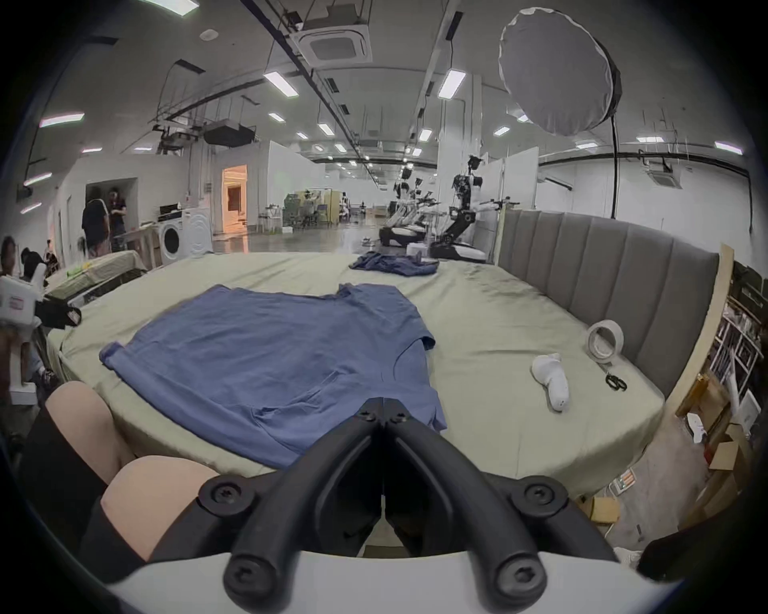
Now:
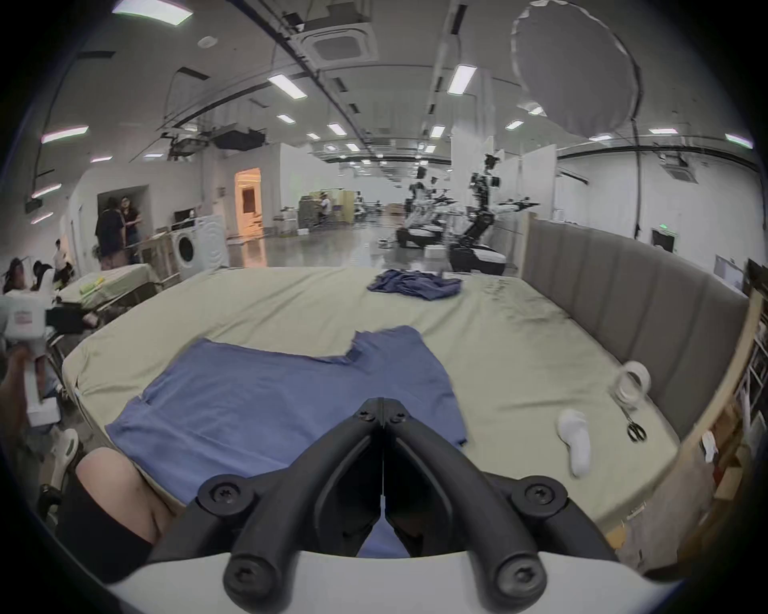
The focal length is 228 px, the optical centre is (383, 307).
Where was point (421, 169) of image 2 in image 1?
[407, 171]
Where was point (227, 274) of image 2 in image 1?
[212, 258]
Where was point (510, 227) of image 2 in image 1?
[491, 227]
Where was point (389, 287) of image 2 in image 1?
[369, 265]
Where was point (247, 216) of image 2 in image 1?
[231, 214]
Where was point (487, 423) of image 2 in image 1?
[461, 364]
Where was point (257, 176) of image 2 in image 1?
[243, 174]
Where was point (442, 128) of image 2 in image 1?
[429, 132]
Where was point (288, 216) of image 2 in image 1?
[273, 214]
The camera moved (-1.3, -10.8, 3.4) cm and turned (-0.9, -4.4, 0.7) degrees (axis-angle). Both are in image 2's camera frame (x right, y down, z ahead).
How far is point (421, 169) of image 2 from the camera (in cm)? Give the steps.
In image 1: (407, 171)
Lens distortion: too large to triangulate
Depth ≈ 371.6 cm
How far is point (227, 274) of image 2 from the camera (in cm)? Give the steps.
In image 1: (212, 258)
Lens distortion: too large to triangulate
Depth ≈ 108.8 cm
